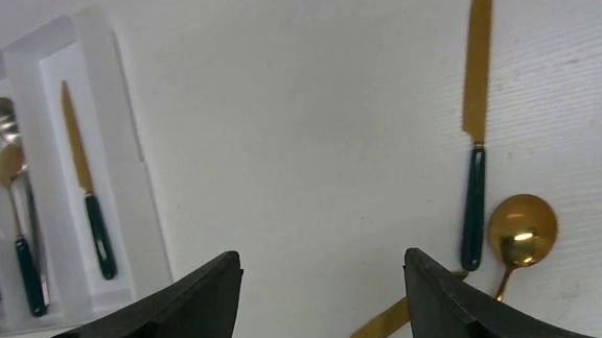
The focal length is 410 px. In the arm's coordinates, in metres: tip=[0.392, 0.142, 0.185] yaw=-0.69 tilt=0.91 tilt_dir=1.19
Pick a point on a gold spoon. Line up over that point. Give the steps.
Gold spoon: at (524, 222)
Spot straight below the gripper: (409, 227)
Gap right in the picture ≈ 0.074 m
Gap up in the picture ≈ 0.004 m
Picture right, in the arm's axes = (cos(yaw), sin(yaw)) = (cos(-0.69), sin(-0.69)) = (0.771, -0.637)
Picture up, in the arm's axes = (-sin(yaw), cos(yaw)) = (0.637, 0.771)
Move = gap right × picture right + gap up × picture up = 0.074 × (0.771, -0.637) + 0.004 × (0.637, 0.771) = (0.060, -0.044) m
New position = tip + move = (0.392, 0.142) + (0.060, -0.044) = (0.452, 0.098) m
Length of the move = √(0.060² + (-0.044)²) = 0.074 m
Lined up before moving (within 0.02 m)? 0.074 ≥ 0.02, so no
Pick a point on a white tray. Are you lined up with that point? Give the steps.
White tray: at (36, 61)
Spot straight below the gripper: (409, 227)
Gap right in the picture ≈ -0.363 m
Gap up in the picture ≈ 0.160 m
Picture right, in the arm's axes = (cos(yaw), sin(yaw)) = (cos(-0.69), sin(-0.69)) = (0.771, -0.637)
Picture up, in the arm's axes = (-sin(yaw), cos(yaw)) = (0.637, 0.771)
Move = gap right × picture right + gap up × picture up = -0.363 × (0.771, -0.637) + 0.160 × (0.637, 0.771) = (-0.178, 0.355) m
New position = tip + move = (0.392, 0.142) + (-0.178, 0.355) = (0.214, 0.497) m
Length of the move = √((-0.178)² + 0.355²) = 0.397 m
Lined up (within 0.02 m)? 0.397 ≥ 0.02, so no
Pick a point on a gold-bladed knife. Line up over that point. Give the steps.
Gold-bladed knife: at (100, 238)
Spot straight below the gripper: (409, 227)
Gap right in the picture ≈ -0.286 m
Gap up in the picture ≈ -0.015 m
Picture right, in the arm's axes = (cos(yaw), sin(yaw)) = (cos(-0.69), sin(-0.69)) = (0.771, -0.637)
Picture up, in the arm's axes = (-sin(yaw), cos(yaw)) = (0.637, 0.771)
Move = gap right × picture right + gap up × picture up = -0.286 × (0.771, -0.637) + (-0.015) × (0.637, 0.771) = (-0.230, 0.171) m
New position = tip + move = (0.392, 0.142) + (-0.230, 0.171) = (0.162, 0.313) m
Length of the move = √((-0.230)² + 0.171²) = 0.287 m
Lined up before moving (within 0.02 m)? 0.287 ≥ 0.02, so no
